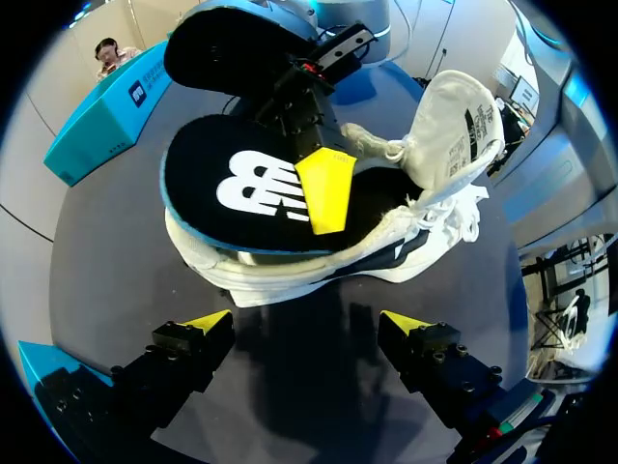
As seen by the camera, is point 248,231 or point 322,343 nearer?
point 248,231

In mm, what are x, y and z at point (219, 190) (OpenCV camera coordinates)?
(-31, -16, 67)

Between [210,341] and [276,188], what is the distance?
0.072m

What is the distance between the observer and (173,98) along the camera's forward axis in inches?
12.39

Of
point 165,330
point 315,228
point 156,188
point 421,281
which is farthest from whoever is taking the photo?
point 156,188

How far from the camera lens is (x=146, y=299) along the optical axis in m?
0.174

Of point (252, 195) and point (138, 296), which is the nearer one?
point (252, 195)

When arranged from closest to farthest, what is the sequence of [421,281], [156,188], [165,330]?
[165,330] → [421,281] → [156,188]

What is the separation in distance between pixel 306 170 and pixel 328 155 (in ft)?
0.041

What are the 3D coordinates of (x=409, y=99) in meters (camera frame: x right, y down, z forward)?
(0.211, -0.282, 0.311)

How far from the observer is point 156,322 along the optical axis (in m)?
0.167

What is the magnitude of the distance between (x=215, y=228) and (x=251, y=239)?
0.014 meters

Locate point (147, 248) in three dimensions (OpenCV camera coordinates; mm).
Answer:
(-198, 16, 195)

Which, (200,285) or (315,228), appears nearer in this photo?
(315,228)

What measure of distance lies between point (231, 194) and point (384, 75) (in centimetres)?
50.2

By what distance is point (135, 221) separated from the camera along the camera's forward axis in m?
0.207

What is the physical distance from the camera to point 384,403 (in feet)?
0.474

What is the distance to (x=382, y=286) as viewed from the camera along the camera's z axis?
18.8 cm

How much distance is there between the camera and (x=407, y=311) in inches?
7.04

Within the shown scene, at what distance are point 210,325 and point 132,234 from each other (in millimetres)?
232

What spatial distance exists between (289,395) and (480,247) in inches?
11.43

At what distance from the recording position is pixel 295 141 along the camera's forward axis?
0.092 metres

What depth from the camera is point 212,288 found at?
0.184 metres
